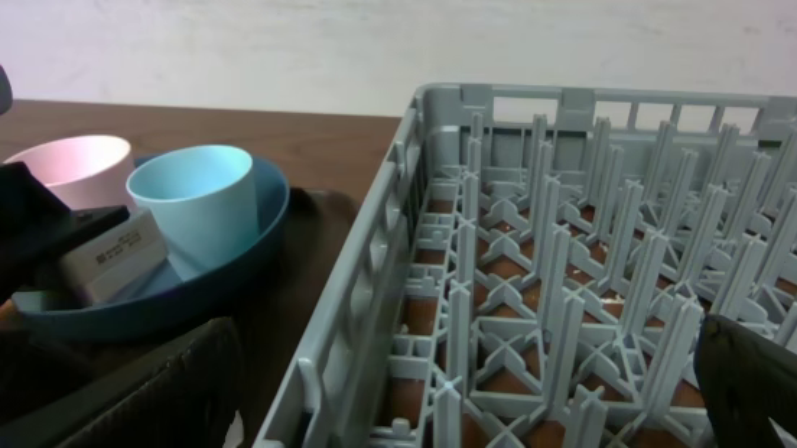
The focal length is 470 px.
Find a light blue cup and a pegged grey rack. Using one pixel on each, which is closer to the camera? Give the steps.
Light blue cup: at (220, 192), depth: about 29.0 cm
Pegged grey rack: at (569, 311), depth: about 22.3 cm
Compare the depths: 22.3 < 29.0
Answer: pegged grey rack
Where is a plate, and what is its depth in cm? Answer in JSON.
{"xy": [162, 301], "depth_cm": 27.3}
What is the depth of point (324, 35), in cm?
57.5
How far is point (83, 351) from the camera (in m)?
0.290
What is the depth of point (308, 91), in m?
0.614
